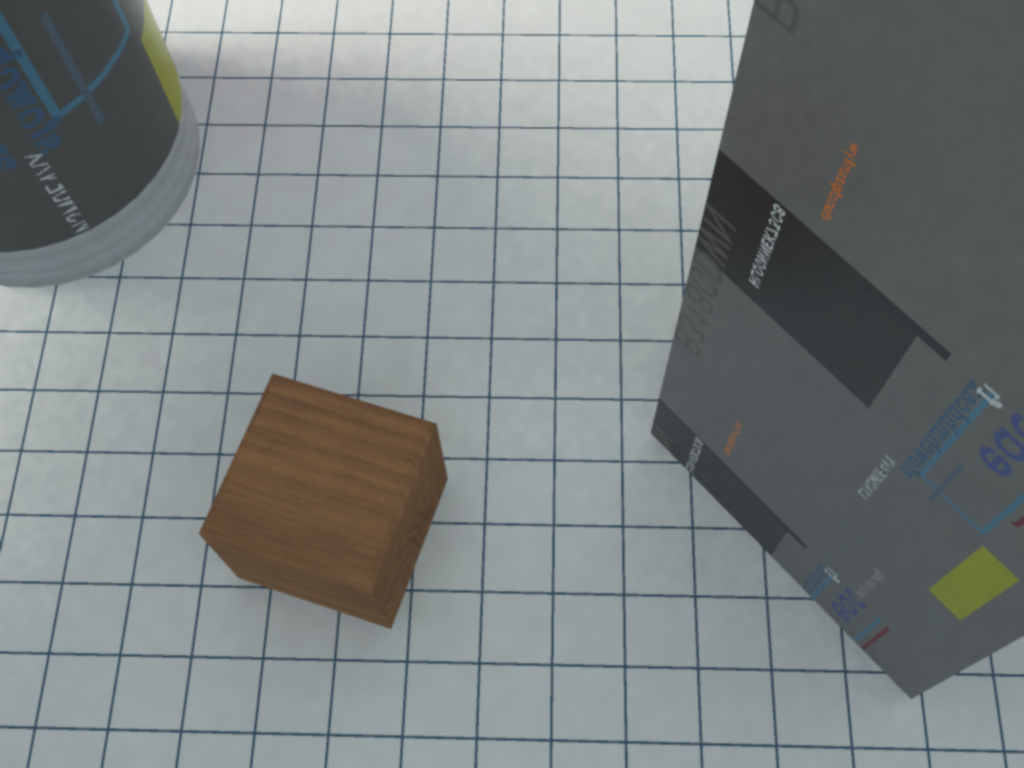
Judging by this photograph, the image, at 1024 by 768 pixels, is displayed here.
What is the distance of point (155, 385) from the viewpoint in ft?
0.79

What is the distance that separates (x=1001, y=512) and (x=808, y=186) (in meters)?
0.05

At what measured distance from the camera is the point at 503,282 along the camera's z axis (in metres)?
0.25

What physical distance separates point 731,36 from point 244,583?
16.8cm

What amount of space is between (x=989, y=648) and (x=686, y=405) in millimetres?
64

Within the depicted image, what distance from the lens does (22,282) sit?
0.820ft

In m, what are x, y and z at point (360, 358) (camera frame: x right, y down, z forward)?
(-0.032, -0.005, 0.244)

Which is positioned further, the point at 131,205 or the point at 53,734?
the point at 131,205

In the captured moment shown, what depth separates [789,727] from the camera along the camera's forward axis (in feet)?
0.69

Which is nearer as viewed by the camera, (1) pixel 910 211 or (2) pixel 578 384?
(1) pixel 910 211

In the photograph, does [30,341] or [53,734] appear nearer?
[53,734]

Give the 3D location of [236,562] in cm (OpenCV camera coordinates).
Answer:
(-5.0, 3.2, 20.9)

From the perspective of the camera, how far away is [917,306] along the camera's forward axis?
0.440 ft

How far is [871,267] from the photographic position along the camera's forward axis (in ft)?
0.45

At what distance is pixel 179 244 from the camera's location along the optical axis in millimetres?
256

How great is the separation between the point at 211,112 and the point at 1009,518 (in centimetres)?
19.8

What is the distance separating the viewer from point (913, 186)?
0.398ft

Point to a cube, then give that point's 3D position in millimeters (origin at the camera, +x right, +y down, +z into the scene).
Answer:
[328, 499], at (-31, 20, 198)
